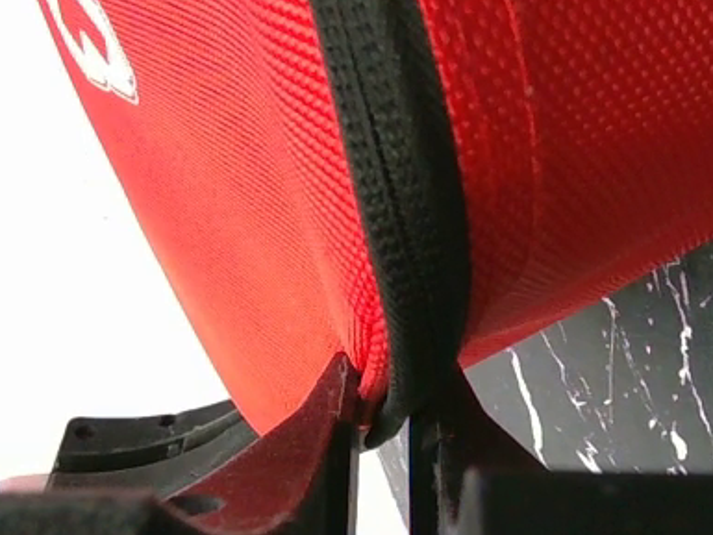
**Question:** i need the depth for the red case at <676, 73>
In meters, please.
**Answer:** 0.079m

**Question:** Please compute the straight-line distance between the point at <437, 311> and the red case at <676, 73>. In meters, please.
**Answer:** 0.039m

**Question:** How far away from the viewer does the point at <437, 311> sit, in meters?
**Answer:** 0.089m

